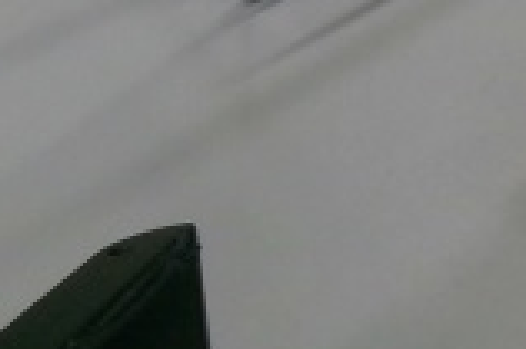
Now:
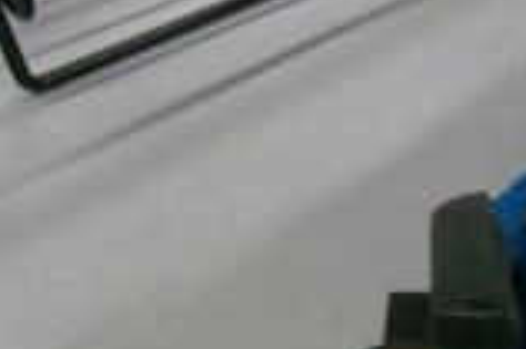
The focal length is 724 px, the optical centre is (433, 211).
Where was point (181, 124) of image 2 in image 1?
[376, 19]
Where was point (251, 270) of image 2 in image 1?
[457, 131]
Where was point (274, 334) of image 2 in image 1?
[486, 178]
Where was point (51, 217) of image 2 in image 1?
[286, 94]
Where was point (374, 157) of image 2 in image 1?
out of view
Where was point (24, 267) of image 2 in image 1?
[274, 132]
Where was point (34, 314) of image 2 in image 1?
[289, 167]
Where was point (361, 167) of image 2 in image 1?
out of view
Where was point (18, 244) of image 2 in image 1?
[265, 115]
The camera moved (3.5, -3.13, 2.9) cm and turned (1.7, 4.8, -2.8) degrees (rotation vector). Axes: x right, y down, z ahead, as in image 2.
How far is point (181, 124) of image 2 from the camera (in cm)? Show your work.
In image 1: (376, 19)
Lens distortion: small
Corrected for the turn = (376, 19) rotated by (-1.7, -4.8, 2.8) degrees = (324, 36)
Shift in x = 324 - 181 = 143 px
Pixels from centre = 324 - 433 = -109 px
Depth = (focal length * move right - pixels from centre * move ahead) / shift = (724 * 3.5 - (-109) * 2.9) / 143 = (2534 - (-316.1)) / 143 = 2850.1 / 143 = 19.9 cm
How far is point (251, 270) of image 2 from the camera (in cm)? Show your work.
In image 1: (457, 131)
Lens distortion: small
Corrected for the turn = (457, 131) rotated by (-1.7, -4.8, 2.8) degrees = (400, 152)
Shift in x = 400 - 251 = 149 px
Pixels from centre = 400 - 433 = -33 px
Depth = (focal length * move right - pixels from centre * move ahead) / shift = (724 * 3.5 - (-33) * 2.9) / 149 = (2534 - (-95.7)) / 149 = 2629.7 / 149 = 17.6 cm
